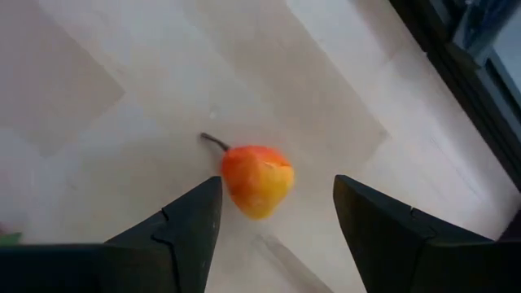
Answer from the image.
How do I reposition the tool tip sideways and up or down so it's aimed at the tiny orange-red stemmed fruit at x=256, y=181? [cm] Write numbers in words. One centimetre to the left; zero centimetres up.
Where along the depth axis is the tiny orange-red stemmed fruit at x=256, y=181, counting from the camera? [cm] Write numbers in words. Eleven centimetres.
